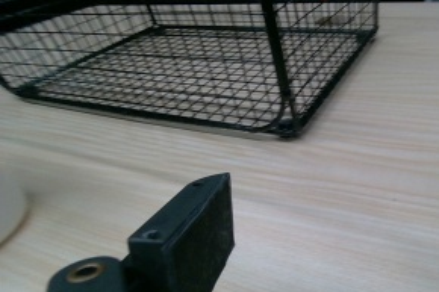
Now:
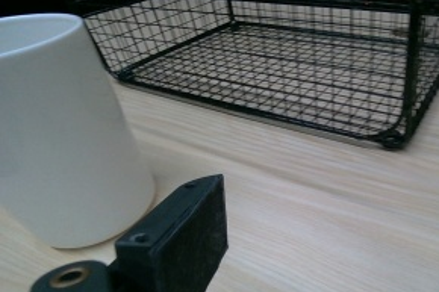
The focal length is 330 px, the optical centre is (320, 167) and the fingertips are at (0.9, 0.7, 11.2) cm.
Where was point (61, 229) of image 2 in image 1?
out of view
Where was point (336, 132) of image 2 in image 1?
[231, 127]
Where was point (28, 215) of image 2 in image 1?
out of view
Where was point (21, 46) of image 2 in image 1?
out of view
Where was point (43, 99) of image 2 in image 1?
out of view
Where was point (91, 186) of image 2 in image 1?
out of view
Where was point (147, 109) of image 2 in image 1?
[45, 124]
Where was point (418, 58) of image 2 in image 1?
[286, 42]
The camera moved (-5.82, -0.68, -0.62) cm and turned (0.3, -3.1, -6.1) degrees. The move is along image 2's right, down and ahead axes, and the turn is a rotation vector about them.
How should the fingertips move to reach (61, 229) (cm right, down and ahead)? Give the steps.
Match in image 1: out of view, so can't triangulate
Depth: about 16.4 cm
Right of the camera = (x - centre x) * depth / focal length = (61 - 320) * 16.4 / 330 = -12.9 cm
Down from the camera = (y - centre y) * depth / focal length = (229 - 167) * 16.4 / 330 = 3.1 cm
Offset = (right, down, depth) - fingertips = (-12.9, 3.1, 16.4) - (0.9, 0.7, 11.2) = (-13.8, 2.4, 5.2) cm
Is that point where the fingertips would close? no
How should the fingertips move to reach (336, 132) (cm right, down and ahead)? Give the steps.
Match in image 1: (231, 127)
Lens distortion: small
Without the rotation = (231, 127) rotated by (-0.3, 3.1, 6.1) degrees = (254, 121)
Disparity in x = 254 - 336 = -82 px
Pixels from centre = 254 - 320 = -66 px
Depth = (focal length * move right - pixels from centre * move ahead) / disparity = (330 * (-5.82) - (-66) * (-0.62)) / (-82) = (-1920.6 - 40.92) / (-82) = -1961.52 / (-82) = 23.9 cm
Right of the camera = (x - centre x) * depth / focal length = (336 - 320) * 23.9 / 330 = 1.2 cm
Down from the camera = (y - centre y) * depth / focal length = (132 - 167) * 23.9 / 330 = -2.5 cm
Offset = (right, down, depth) - fingertips = (1.2, -2.5, 23.9) - (0.9, 0.7, 11.2) = (0.3, -3.2, 12.7) cm
Is that point where the fingertips would close? no
